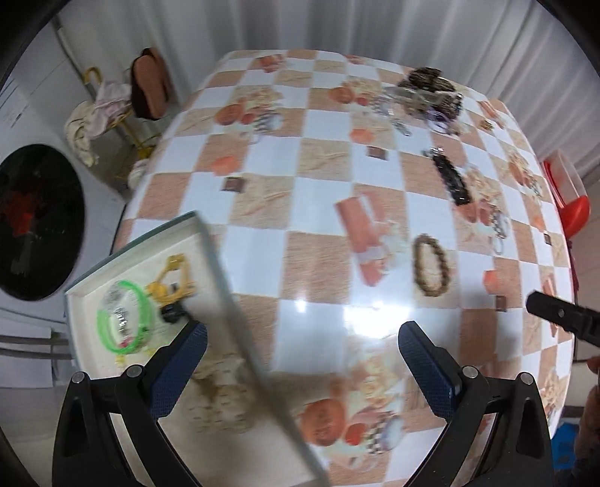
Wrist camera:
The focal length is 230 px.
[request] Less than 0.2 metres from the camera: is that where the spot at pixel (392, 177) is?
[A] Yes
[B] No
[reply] [B]
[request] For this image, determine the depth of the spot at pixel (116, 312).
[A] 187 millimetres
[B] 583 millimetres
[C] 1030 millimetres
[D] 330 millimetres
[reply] [A]
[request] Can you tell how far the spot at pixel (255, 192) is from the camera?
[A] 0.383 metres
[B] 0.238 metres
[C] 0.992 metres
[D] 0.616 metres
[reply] [B]
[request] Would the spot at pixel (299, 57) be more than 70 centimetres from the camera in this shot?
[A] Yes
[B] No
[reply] [B]
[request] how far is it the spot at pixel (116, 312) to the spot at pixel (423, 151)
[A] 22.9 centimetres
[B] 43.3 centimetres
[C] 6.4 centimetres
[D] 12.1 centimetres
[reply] [B]
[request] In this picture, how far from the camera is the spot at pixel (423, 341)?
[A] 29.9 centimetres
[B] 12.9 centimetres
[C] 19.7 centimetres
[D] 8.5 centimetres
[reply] [D]
